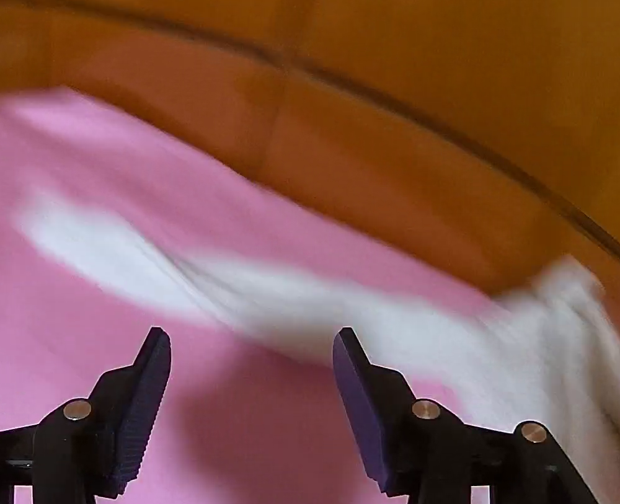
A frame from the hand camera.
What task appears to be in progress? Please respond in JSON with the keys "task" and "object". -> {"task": "apparently handling or picking up fabric", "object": "white fabric"}
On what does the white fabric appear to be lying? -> On a pink surface
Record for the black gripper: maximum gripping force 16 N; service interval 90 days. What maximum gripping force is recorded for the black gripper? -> 16 N
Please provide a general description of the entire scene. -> A close and somewhat blurred view shows a crumpled length of white fabric across a smooth pink surface. Behind it is a glossy orange-brown surface crossed by dark lines. Two black gripper fingers with round metallic fasteners extend into the view from the bottom.
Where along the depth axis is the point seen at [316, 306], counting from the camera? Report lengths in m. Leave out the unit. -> 0.299
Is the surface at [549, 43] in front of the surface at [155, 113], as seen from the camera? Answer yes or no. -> Yes.
